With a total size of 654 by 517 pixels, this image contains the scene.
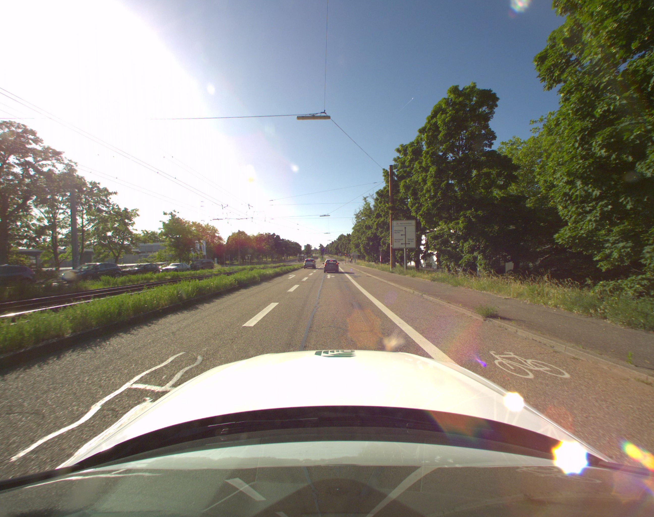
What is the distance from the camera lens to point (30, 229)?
23.6 meters

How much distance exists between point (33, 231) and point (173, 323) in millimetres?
31143

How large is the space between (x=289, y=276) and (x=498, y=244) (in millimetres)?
15292

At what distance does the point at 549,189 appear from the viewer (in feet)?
27.4

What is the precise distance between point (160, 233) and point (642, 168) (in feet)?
187

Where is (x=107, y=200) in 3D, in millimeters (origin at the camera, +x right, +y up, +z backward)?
(-26014, 6496, -28382)

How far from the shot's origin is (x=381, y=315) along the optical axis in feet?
21.0

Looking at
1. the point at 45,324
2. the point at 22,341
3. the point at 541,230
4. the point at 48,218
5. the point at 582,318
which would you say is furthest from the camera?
the point at 48,218

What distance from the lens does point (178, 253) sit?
141 ft

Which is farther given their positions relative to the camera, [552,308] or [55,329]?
[552,308]

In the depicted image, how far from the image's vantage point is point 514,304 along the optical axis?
741cm

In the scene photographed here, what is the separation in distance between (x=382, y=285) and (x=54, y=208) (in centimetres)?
3796

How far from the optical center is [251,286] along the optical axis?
13.4 metres

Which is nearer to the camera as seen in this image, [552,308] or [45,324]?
[45,324]

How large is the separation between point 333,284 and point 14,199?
91.0ft

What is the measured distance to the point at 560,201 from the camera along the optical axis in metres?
6.76

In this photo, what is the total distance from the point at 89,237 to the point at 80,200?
284 inches

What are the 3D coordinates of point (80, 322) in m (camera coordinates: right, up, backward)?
(-5.11, -1.32, -4.99)

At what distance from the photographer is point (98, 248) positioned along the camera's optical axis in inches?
1372

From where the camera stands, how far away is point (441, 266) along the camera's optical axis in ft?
52.7

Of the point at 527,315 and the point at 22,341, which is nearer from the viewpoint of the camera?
the point at 22,341

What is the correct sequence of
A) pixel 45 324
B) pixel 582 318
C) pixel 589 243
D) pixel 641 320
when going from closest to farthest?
pixel 45 324 → pixel 641 320 → pixel 582 318 → pixel 589 243

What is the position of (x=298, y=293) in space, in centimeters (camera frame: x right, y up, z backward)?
(-146, -157, -1075)
